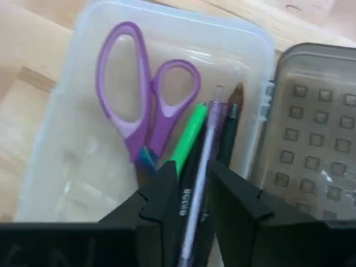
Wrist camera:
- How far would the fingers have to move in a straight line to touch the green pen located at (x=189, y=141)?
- 6.5 cm.
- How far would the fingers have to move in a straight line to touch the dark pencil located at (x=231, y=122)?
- 7.9 cm.
